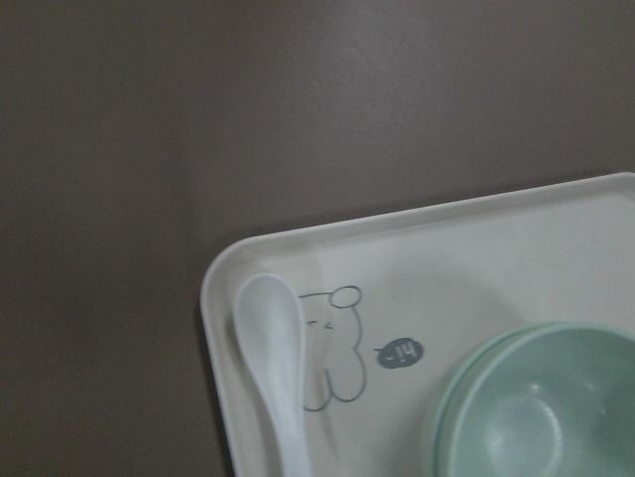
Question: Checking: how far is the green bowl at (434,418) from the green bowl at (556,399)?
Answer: 0.068 m

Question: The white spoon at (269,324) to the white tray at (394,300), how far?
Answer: 0.073 m

